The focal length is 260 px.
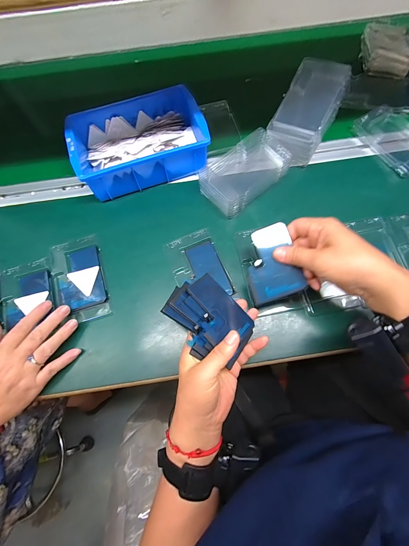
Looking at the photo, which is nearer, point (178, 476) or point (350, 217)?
point (178, 476)

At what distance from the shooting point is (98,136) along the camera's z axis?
0.43 m

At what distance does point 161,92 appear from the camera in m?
0.42

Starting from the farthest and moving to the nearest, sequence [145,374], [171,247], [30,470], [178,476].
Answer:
[30,470] > [171,247] > [145,374] > [178,476]

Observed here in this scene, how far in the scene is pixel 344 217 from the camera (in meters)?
0.44

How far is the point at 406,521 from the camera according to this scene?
17.3 cm

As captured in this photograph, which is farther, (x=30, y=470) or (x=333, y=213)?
(x=30, y=470)

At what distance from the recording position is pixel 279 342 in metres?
0.35

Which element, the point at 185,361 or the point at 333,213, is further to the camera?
the point at 333,213

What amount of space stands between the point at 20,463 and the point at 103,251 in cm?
49.2

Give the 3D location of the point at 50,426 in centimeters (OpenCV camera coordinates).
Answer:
(-37.3, 37.1, 63.1)

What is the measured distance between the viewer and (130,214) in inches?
15.95

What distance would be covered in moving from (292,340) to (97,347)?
26.4 cm

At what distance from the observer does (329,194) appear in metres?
0.43

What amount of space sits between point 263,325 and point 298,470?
158 mm

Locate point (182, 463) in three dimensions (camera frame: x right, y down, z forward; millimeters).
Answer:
(-23, 197, 269)

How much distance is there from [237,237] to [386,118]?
1.176 feet

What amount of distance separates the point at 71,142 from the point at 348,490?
1.658ft

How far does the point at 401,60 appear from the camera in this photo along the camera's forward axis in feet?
1.54

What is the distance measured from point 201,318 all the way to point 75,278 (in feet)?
0.65

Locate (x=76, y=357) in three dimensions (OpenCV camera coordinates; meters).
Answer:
(-0.167, 0.110, 0.339)

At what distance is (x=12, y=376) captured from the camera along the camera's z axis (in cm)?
30.6

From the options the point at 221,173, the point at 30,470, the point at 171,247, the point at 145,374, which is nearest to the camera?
the point at 145,374
